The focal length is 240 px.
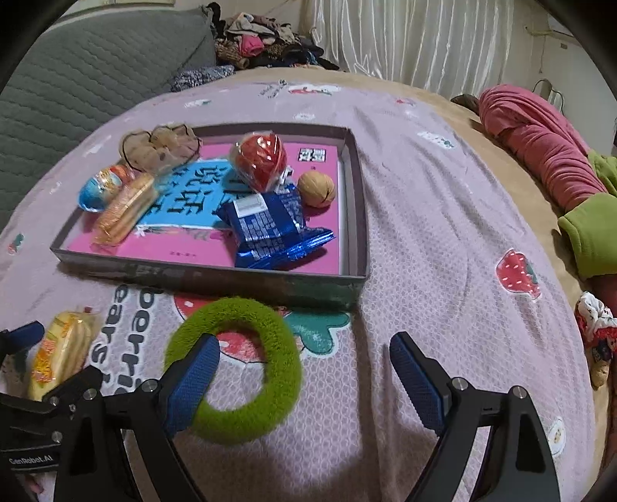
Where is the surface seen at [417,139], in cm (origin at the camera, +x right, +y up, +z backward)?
(18.5, 21.7, -31.8)

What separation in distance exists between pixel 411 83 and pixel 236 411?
2.688 meters

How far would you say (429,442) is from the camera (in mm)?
86

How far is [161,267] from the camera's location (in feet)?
0.430

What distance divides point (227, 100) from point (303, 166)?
376 mm

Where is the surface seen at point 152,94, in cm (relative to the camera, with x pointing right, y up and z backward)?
(-66.3, 75.3, -63.8)

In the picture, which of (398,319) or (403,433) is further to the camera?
(398,319)

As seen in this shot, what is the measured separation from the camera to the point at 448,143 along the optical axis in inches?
13.18

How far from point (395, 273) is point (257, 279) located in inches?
3.66

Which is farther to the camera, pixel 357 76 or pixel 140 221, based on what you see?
pixel 357 76

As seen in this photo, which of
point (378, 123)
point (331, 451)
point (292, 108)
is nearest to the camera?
point (331, 451)

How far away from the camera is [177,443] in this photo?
8.4 cm

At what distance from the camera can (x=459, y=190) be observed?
236mm

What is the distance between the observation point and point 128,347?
0.390 ft

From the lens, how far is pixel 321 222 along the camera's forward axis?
0.188 meters

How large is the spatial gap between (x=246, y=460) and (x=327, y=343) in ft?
0.262

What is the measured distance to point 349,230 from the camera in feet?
0.582
